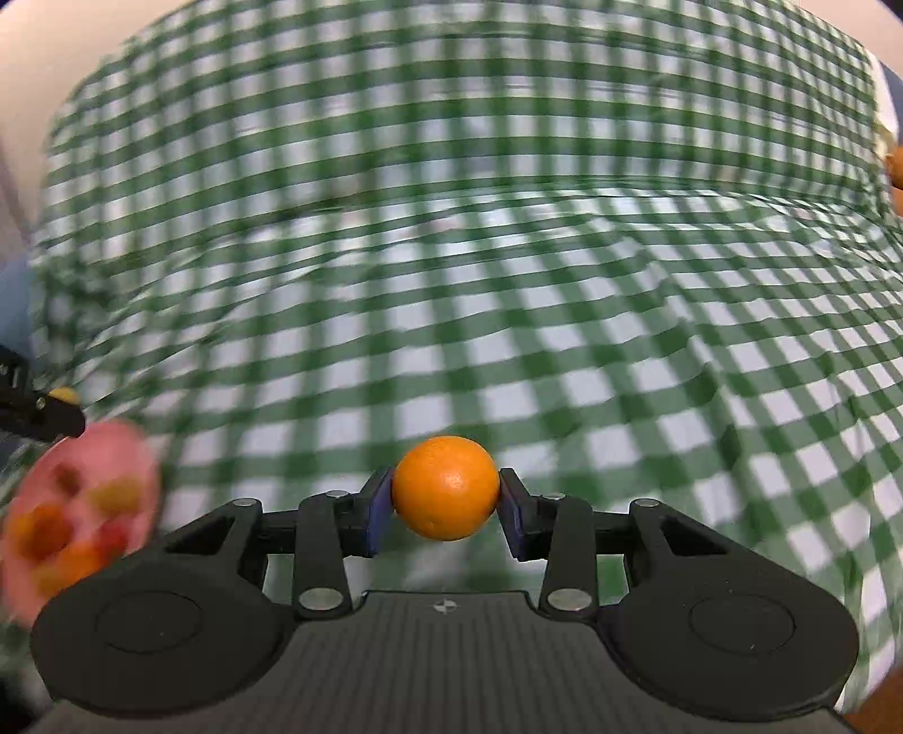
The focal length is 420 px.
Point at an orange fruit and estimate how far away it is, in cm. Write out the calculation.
Pixel: (446, 480)
Edges: (392, 488), (498, 488)
Size in pixels = 498 - 392 = 106 px
Real size ≈ 3.3 cm
Distance from the camera = focal length * real size / size in pixels = 420 * 3.3 / 106 = 13.1 cm
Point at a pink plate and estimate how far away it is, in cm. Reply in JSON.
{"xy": [111, 449], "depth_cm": 28.0}
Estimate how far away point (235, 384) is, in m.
0.352
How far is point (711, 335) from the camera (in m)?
0.320
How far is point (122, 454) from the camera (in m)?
0.275
